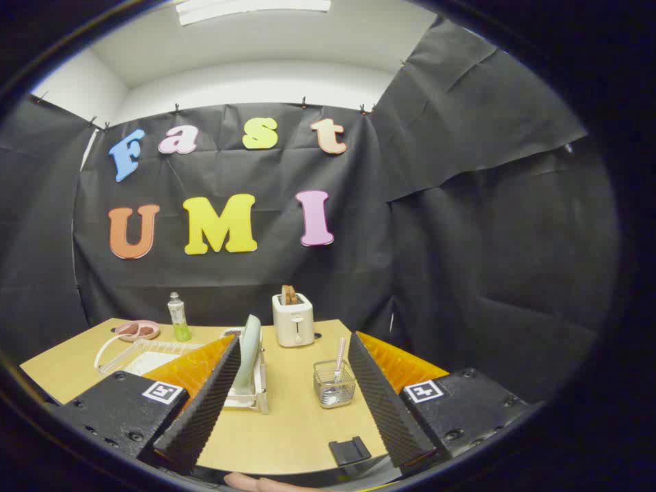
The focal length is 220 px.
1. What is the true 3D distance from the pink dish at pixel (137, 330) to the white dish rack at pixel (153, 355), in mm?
278 mm.
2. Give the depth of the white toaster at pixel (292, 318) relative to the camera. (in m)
0.657 m.
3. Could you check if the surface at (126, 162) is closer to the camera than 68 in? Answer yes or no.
Yes.
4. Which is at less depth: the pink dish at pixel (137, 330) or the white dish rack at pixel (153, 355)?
The white dish rack.
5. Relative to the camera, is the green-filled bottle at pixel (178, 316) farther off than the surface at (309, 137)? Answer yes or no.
No.
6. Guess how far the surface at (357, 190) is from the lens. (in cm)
114.0 cm.
